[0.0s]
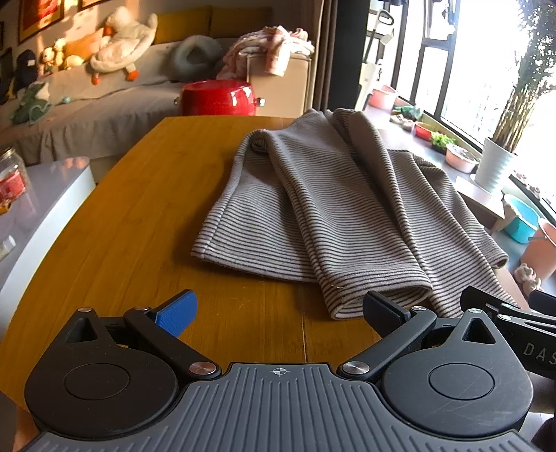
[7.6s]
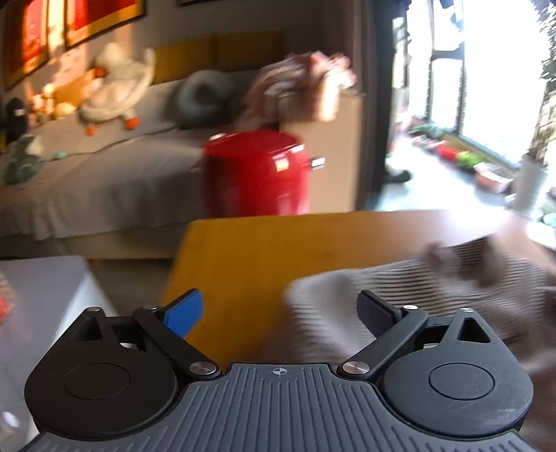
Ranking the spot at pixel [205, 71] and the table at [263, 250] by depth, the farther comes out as the spot at pixel [205, 71].
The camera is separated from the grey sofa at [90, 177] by 0.815 m.
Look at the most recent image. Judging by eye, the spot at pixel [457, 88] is 2.094 m from the camera.
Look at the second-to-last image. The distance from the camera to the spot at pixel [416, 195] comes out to 0.295 m.
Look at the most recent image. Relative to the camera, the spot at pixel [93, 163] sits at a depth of 0.912 m.
